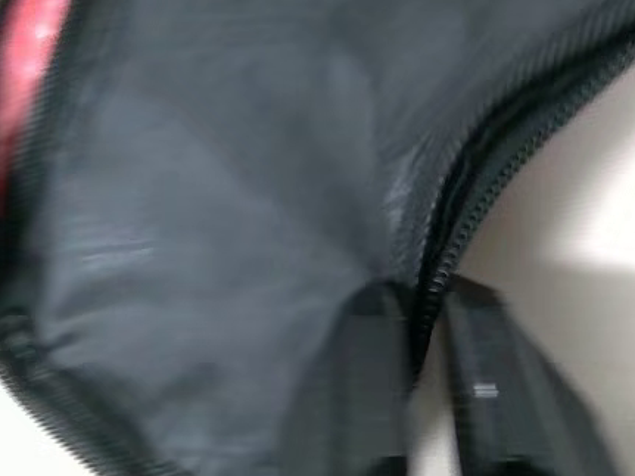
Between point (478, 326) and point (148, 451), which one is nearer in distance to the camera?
point (478, 326)

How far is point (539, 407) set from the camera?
0.07 m

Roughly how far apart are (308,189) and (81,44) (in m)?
0.07

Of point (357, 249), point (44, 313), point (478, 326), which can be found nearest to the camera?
point (478, 326)

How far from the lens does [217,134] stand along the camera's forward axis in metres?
0.12

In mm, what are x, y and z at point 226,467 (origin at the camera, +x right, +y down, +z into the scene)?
(-17, 43, 111)

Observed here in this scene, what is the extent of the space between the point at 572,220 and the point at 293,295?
2.06 inches

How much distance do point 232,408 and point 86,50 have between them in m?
0.09

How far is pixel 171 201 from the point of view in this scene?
0.13 m

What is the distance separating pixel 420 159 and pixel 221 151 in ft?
0.15

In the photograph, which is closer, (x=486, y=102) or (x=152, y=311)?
(x=486, y=102)

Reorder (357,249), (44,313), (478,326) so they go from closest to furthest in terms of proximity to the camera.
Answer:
1. (478,326)
2. (357,249)
3. (44,313)

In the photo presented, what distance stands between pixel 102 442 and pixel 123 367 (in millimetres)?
16

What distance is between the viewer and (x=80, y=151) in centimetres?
13.9

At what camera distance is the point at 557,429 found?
63mm

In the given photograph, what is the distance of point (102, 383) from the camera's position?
0.417 ft

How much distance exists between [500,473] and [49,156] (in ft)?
0.41

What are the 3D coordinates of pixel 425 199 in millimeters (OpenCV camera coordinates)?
(17, -6, 91)

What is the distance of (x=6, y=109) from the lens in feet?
0.48

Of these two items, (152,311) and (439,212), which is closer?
(439,212)

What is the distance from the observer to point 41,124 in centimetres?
14.3

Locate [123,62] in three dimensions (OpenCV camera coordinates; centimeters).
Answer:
(-4.5, -4.0, 13.7)

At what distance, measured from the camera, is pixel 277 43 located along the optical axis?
0.12 m
